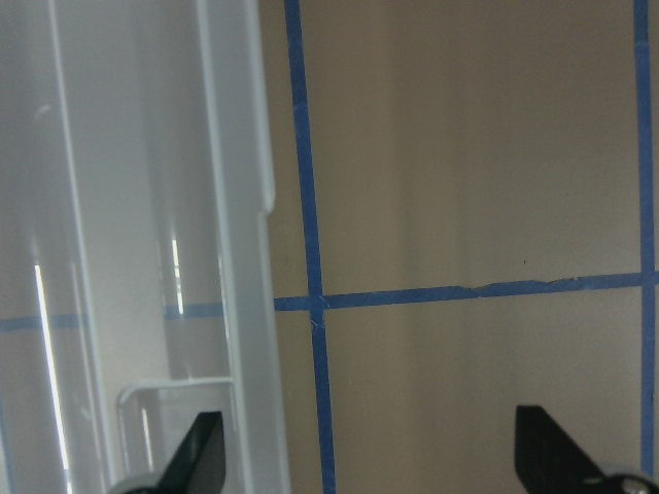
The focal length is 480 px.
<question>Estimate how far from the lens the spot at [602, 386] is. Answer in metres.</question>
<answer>I'd say 0.349 m.</answer>
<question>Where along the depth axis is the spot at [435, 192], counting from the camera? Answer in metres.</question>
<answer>0.333 m from the camera.</answer>
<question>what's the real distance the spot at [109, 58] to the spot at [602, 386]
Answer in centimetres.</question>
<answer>Roughly 41.7 cm.</answer>
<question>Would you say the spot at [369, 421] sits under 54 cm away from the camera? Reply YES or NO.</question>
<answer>YES</answer>
